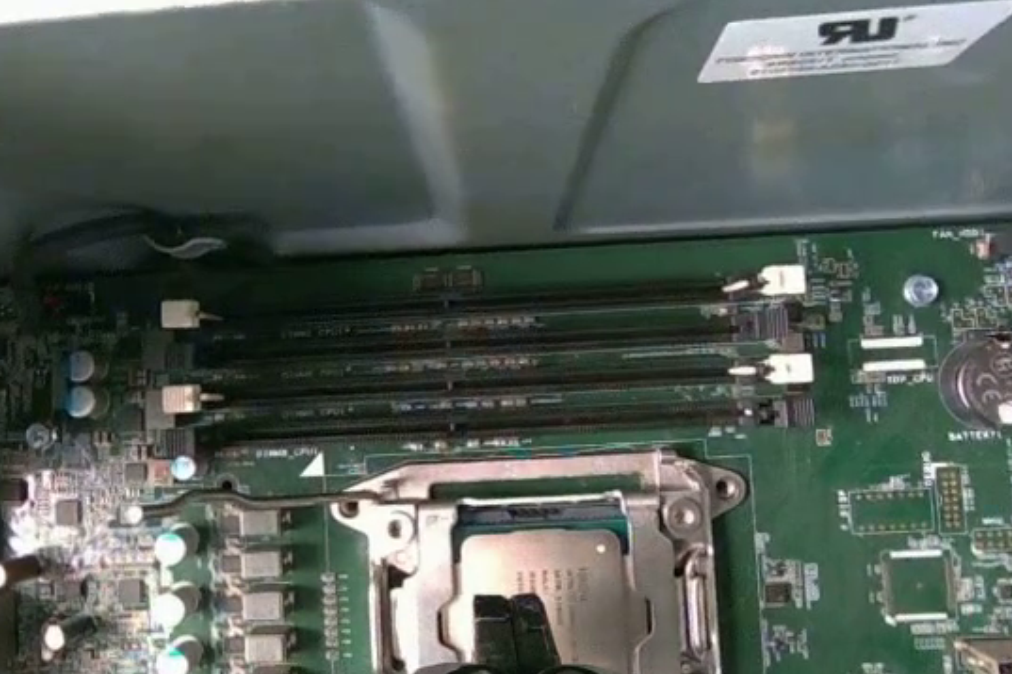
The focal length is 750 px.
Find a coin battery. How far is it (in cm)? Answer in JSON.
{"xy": [994, 379], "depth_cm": 17.7}
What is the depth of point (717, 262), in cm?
18.7
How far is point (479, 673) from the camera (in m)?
0.108
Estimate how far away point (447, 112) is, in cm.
9.9
